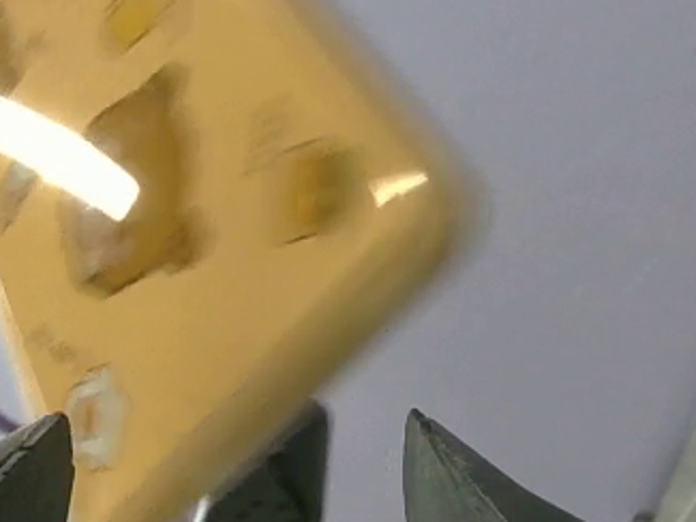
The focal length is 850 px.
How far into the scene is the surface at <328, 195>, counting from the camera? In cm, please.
16.5 cm.
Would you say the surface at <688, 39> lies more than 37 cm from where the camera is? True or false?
True.
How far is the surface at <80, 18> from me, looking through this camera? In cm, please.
23.3 cm.
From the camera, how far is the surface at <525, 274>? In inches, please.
32.1 in.
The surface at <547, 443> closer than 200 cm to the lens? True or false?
True.
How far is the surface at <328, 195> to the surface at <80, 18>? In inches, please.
4.4 in.
